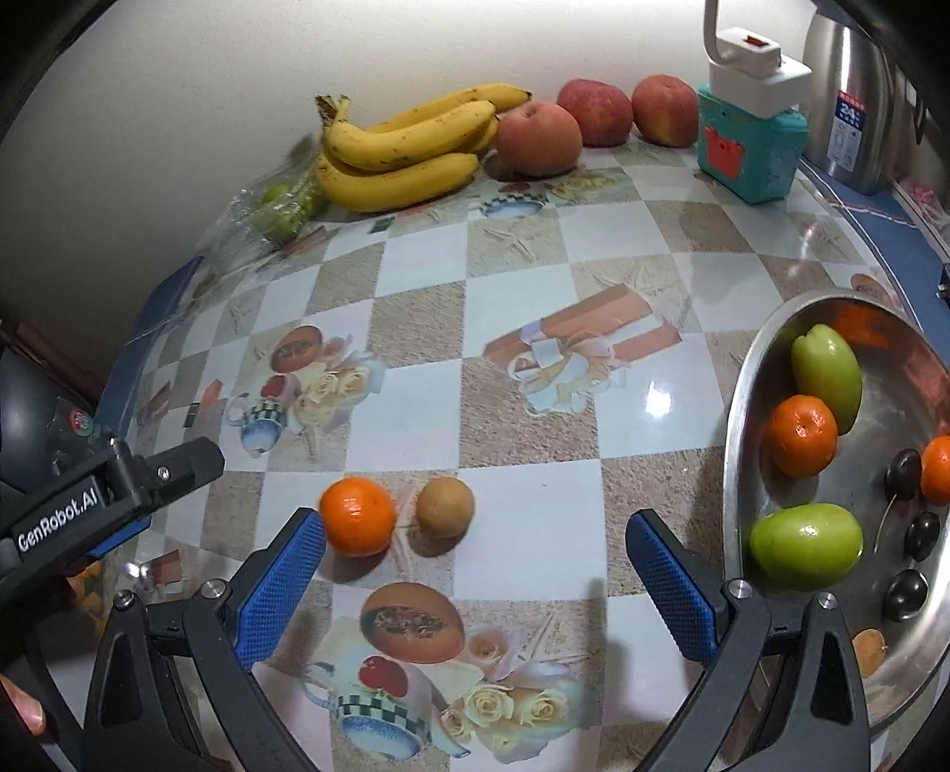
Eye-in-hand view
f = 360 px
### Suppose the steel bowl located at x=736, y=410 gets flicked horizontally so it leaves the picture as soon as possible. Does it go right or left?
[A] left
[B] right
B

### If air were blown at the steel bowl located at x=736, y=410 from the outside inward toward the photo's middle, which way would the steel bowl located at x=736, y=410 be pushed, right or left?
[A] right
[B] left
B

